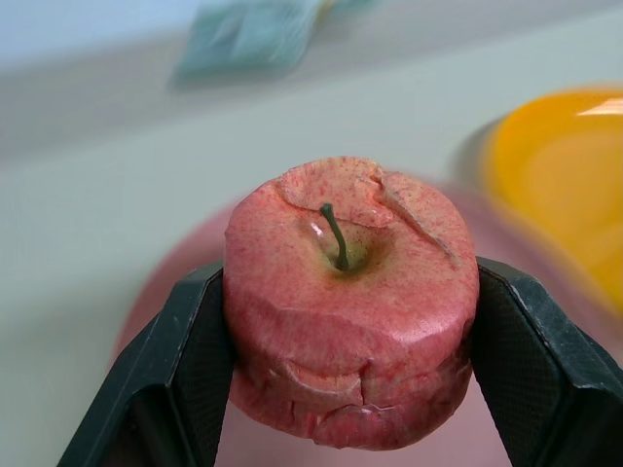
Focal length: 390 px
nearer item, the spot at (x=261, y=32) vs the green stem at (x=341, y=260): The green stem at (x=341, y=260).
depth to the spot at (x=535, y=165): 23.0 cm.
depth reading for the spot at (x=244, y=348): 7.7 cm.
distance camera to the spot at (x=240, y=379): 8.3 cm.
